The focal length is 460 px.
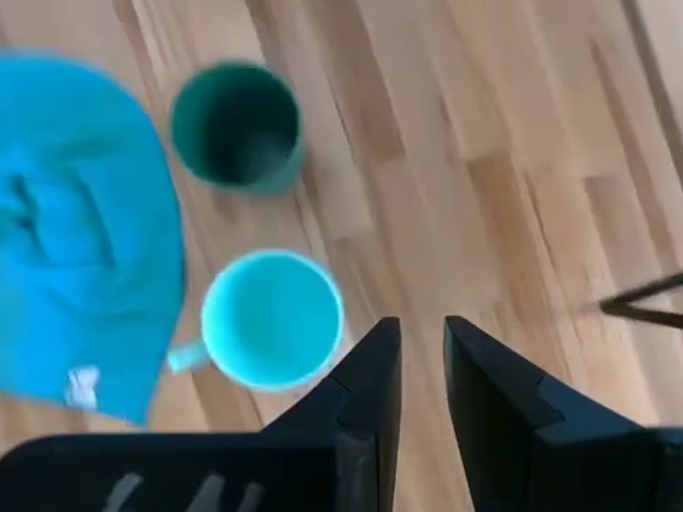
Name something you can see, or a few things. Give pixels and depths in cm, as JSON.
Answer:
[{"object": "teal cup", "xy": [235, 125], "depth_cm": 35.9}, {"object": "mug", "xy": [272, 320], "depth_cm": 36.7}]

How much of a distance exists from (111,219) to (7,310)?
0.311 feet

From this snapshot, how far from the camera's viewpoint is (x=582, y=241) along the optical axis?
0.376 metres

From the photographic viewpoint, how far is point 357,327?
14.95 inches

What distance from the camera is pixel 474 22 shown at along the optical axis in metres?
0.384

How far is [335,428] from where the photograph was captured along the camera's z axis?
0.193 ft

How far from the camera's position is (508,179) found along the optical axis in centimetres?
37.9

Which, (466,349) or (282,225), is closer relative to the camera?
(466,349)

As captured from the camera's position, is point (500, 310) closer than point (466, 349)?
No

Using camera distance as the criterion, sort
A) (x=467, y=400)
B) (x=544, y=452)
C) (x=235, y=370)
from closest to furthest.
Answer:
(x=544, y=452) < (x=467, y=400) < (x=235, y=370)

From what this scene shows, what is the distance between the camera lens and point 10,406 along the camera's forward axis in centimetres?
38.5

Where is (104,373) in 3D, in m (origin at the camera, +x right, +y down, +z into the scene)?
(-0.184, 0.092, 0.375)

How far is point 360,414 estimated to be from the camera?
0.203 feet

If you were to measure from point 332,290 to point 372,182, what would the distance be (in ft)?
0.419

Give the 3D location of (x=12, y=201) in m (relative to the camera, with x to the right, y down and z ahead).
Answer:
(-0.240, -0.040, 0.358)

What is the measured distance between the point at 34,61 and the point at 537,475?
45.0 centimetres

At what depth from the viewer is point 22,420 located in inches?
15.15

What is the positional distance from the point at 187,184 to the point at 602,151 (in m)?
0.350
